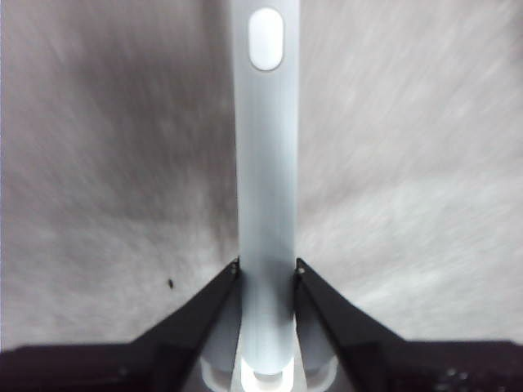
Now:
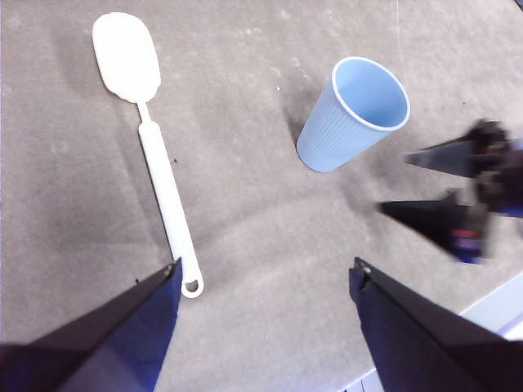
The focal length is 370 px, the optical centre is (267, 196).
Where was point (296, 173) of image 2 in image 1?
[435, 130]
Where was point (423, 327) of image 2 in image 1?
on the gripper
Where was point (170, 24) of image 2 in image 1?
out of view
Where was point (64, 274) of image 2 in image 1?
[62, 263]
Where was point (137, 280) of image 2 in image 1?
[172, 283]
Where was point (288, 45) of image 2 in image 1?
out of view
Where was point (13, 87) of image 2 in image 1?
out of view
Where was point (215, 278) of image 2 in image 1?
hidden
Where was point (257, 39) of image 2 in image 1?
out of view
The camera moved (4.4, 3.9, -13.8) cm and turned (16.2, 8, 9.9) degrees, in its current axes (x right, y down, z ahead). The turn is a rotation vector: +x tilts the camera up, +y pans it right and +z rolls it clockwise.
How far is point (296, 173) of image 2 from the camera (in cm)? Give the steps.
In image 1: (435, 130)
Lens distortion: small
Corrected for the turn = (435, 130) rotated by (-16.2, -8, -9.9) degrees = (370, 214)
Shift in x = 370 - 296 = 74 px
Pixels from centre = 370 - 267 = 103 px
Depth = (focal length × move right - pixels from centre × move ahead) / shift = (370 × 4.4 - 103 × (-13.8)) / 74 = (1628 - (-1421.4)) / 74 = 3049.4 / 74 = 41.2 cm
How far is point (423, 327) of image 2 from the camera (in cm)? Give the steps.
In image 1: it moves with the camera, so can't triangulate
Estimated depth ≈ 8.5 cm
